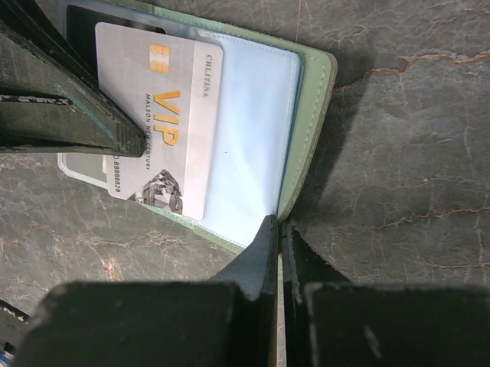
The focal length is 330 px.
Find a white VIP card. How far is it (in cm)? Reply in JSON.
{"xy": [158, 69], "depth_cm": 14.4}
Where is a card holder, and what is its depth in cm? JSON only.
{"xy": [278, 76], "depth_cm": 12.6}
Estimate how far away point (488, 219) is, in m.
0.122
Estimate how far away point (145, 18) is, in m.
0.147
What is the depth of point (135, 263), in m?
0.207
